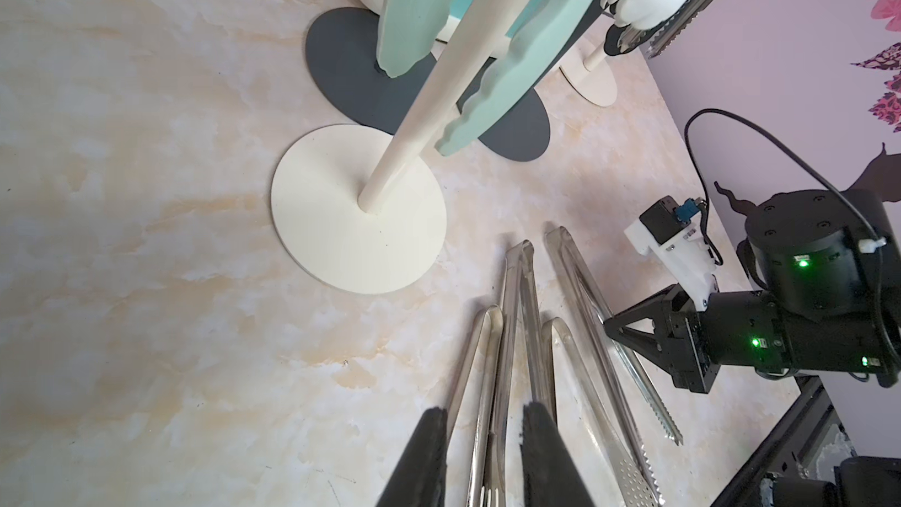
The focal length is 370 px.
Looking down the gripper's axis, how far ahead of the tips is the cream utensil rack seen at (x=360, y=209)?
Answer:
8.0 in in the pointing direction.
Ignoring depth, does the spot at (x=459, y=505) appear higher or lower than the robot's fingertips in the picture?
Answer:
The spot at (x=459, y=505) is lower in the picture.
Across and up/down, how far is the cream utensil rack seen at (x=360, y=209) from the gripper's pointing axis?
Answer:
It's 3.8 in left and 1.5 in down.
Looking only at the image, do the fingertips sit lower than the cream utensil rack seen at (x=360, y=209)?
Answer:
Yes.
